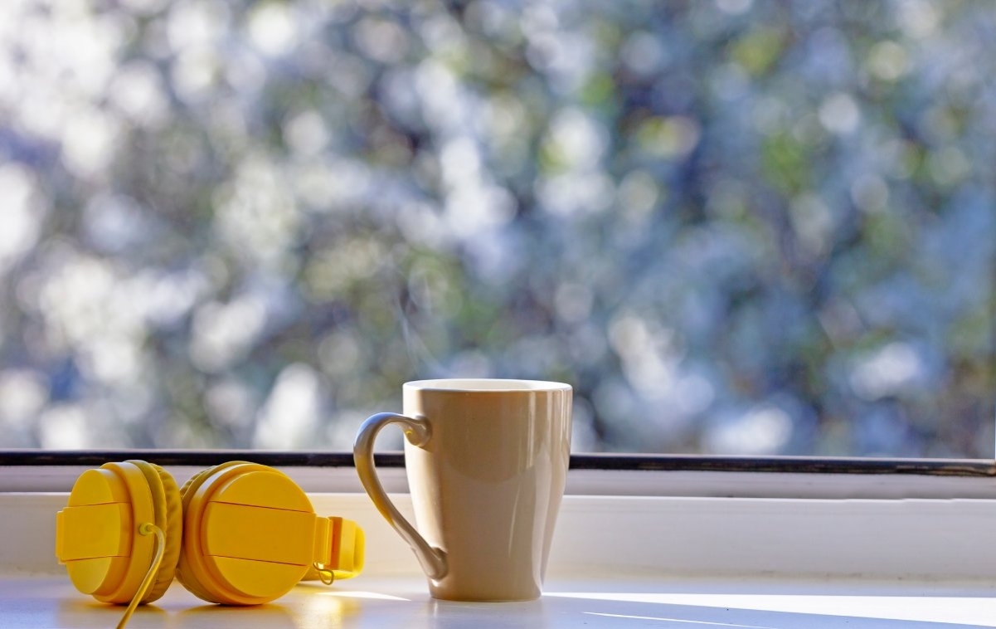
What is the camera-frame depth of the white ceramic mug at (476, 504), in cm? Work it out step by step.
Edges: (462, 379), (462, 600)
True span parallel to the image plane ≈ 10.7 cm
Apparent span = 600 - 379 = 221 px
Focal length ≈ 2620 px
Distance from the camera = focal length × true span / apparent span = 2620 × 10.7 / 221 = 126.9 cm
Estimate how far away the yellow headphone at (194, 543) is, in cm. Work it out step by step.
Edges: (70, 580), (362, 530)
True span parallel to the image plane ≈ 14.3 cm
Apparent span = √((362 - 70)² + (580 - 530)²) = 296 px
Distance from the camera = focal length × true span / apparent span = 2620 × 14.3 / 296 = 126.6 cm
